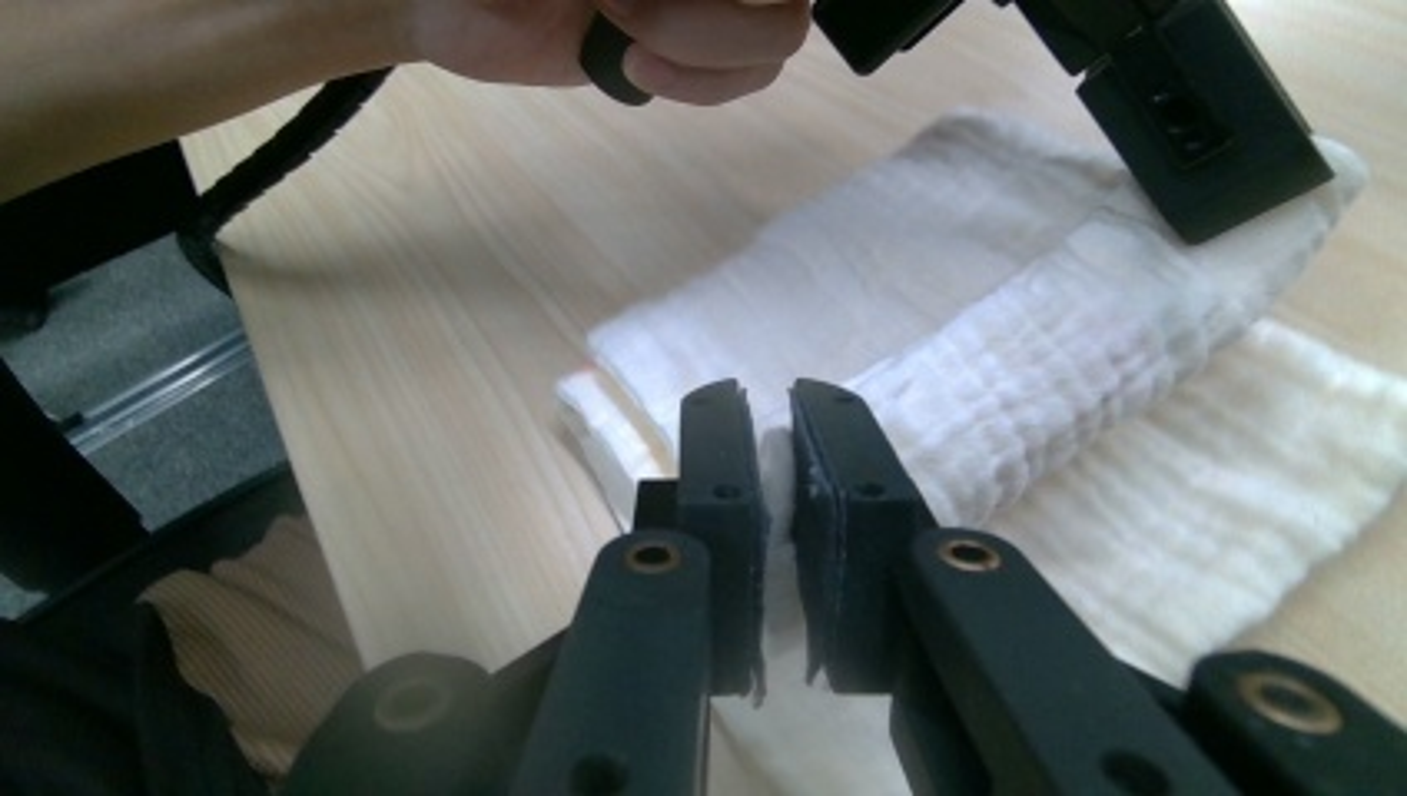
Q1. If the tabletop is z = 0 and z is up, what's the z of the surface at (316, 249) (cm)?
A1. 0.0

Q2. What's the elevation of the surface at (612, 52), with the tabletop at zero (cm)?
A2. 6.7

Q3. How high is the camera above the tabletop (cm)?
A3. 15.3

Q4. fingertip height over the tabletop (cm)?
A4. 5.8

